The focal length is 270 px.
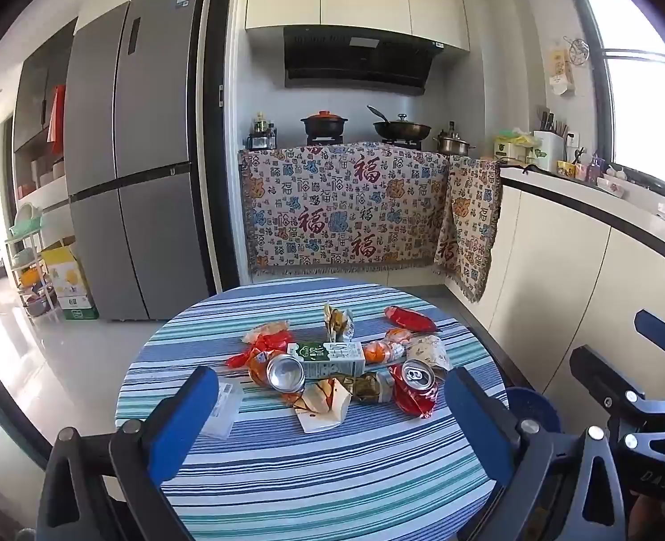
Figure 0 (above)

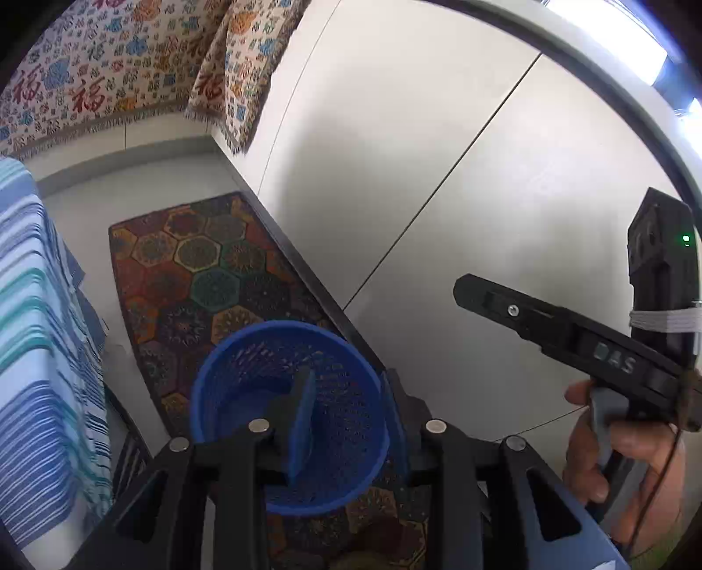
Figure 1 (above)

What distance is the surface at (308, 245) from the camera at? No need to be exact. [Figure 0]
124 cm
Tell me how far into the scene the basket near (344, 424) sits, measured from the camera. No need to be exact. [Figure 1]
44 cm
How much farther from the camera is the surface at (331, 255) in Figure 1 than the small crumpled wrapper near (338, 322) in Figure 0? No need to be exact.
14 cm
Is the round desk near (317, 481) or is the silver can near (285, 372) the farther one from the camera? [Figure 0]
The silver can
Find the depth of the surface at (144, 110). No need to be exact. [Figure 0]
82 cm
